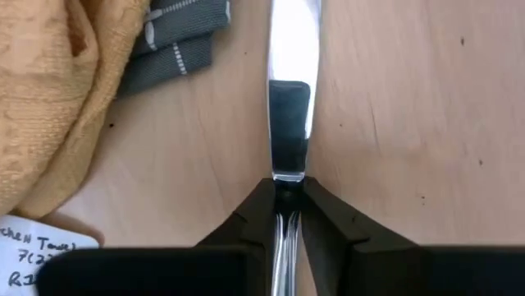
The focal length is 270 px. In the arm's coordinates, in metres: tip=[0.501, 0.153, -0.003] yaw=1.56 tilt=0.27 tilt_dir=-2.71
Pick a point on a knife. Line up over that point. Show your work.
Knife: at (288, 123)
Going straight down, the gripper lands at: (288, 193)
Error right in the picture ≈ 0.000 m
Error up in the picture ≈ 0.028 m
Picture right, in the arm's axes = (cos(yaw), sin(yaw)) = (cos(1.56), sin(1.56)) = (0.011, 1.000)
Picture up, in the arm's axes = (-sin(yaw), cos(yaw)) = (-1.000, 0.011)
Move = error right * picture right + error up * picture up = 0.000 * (0.011, 1.000) + 0.028 * (-1.000, 0.011) = (-0.028, 0.000) m
New position = tip + move = (0.501, 0.153) + (-0.028, 0.000) = (0.473, 0.153) m
Distance to move = sqrt((-0.028)^2 + 0.000^2) = 0.028 m
Lined up already (within 0.02 m)? 0.028 >= 0.02, so no
